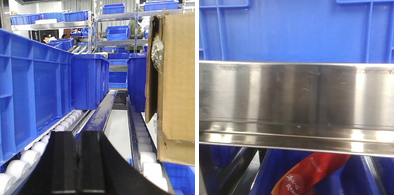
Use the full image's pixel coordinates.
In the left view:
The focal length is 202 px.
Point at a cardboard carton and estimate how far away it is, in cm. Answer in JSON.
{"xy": [184, 81], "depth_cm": 24.8}
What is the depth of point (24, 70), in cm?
31.5
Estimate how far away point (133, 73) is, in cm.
57.9
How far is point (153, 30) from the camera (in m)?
0.281
